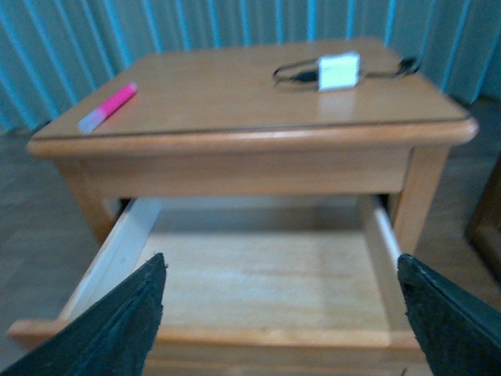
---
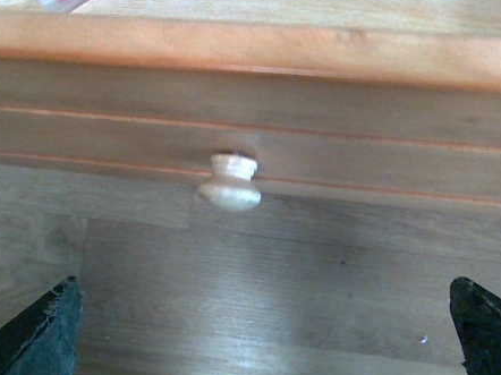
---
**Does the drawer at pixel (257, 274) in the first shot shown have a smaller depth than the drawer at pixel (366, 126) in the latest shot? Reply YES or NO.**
NO

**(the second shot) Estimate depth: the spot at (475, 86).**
around 10.5 cm

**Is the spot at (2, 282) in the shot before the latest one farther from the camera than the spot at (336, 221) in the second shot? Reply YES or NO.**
YES

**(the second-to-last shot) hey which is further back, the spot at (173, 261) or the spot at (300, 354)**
the spot at (173, 261)

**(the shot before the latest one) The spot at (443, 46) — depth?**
around 123.3 cm

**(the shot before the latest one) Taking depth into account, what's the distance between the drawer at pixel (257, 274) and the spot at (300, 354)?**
around 17.9 cm

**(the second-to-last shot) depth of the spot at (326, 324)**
around 35.5 cm

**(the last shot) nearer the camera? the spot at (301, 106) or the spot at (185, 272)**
the spot at (301, 106)

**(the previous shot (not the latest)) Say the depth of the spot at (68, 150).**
around 34.6 cm

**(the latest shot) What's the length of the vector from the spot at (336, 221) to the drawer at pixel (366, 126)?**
around 39.2 cm

